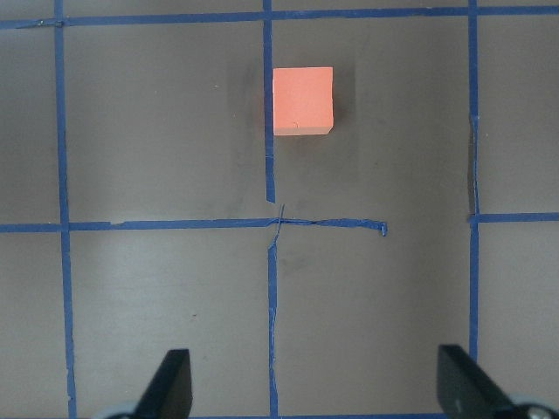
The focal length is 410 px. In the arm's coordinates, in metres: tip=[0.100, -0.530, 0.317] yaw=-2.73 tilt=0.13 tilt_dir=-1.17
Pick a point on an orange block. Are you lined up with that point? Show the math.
Orange block: pixel (303, 113)
Going straight down, the gripper lands at: (294, 265)
Gap right in the picture: about 0.013 m
Gap up in the picture: about 0.162 m
Picture right, in the arm's axes = (cos(yaw), sin(yaw)) = (cos(-2.73), sin(-2.73)) = (-0.916, -0.400)
Picture up, in the arm's axes = (-sin(yaw), cos(yaw)) = (0.400, -0.916)
Move = gap right * picture right + gap up * picture up = 0.013 * (-0.916, -0.400) + 0.162 * (0.400, -0.916) = (0.053, -0.154) m
Goal = tip + move = (0.100, -0.530) + (0.053, -0.154) = (0.153, -0.684) m
Length of the move = sqrt(0.053^2 + (-0.154)^2) = 0.163 m
Lined up (within 0.02 m)? 0.163 >= 0.02, so no
